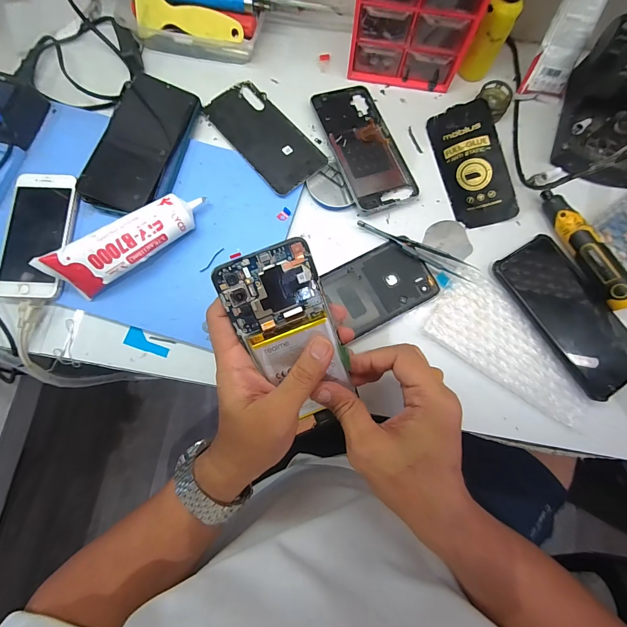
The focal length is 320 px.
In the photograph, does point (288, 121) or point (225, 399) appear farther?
point (288, 121)

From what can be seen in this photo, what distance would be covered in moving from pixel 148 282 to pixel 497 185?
39.9 cm

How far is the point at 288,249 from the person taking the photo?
230 mm

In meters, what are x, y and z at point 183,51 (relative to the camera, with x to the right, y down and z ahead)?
(-0.159, -0.320, 0.396)

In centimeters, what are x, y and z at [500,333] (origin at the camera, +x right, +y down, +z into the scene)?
(19.2, 2.1, 33.2)

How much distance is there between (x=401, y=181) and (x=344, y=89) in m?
0.142

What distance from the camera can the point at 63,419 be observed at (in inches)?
42.29

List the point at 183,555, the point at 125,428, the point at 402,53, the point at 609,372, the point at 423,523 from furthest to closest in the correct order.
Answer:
the point at 125,428 → the point at 402,53 → the point at 609,372 → the point at 183,555 → the point at 423,523

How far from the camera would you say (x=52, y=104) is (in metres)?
0.379

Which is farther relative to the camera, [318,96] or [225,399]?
[318,96]

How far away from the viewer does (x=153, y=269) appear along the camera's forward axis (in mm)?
339

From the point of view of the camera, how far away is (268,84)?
0.397 m

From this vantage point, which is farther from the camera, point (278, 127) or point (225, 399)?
point (278, 127)

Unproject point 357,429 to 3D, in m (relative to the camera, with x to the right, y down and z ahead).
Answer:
(0.032, 0.083, 0.232)

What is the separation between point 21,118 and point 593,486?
1118mm

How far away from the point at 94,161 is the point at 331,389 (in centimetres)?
34.3

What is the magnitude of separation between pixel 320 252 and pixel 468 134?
22.4cm

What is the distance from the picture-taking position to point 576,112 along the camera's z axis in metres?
0.376

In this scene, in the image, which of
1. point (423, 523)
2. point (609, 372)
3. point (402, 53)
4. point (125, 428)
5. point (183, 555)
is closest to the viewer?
point (423, 523)

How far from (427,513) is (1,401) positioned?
515 millimetres

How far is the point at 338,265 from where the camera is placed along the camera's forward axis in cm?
34.9

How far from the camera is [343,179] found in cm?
36.8

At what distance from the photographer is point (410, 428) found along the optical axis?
8.44 inches
